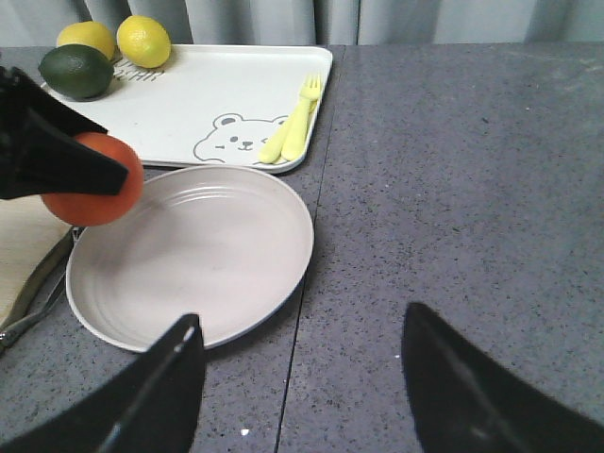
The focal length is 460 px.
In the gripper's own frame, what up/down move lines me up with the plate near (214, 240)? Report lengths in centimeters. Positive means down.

9.1

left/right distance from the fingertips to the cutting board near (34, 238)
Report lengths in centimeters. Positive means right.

-23.6

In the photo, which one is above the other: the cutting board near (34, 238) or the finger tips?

the cutting board near (34, 238)

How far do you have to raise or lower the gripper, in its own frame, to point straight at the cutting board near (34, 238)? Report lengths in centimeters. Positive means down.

9.2

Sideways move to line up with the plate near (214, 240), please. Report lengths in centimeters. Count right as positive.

-7.6

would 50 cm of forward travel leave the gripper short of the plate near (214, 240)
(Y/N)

N

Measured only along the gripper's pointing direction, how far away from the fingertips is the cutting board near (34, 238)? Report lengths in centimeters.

28.5

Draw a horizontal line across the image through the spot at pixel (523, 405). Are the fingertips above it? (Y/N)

Y

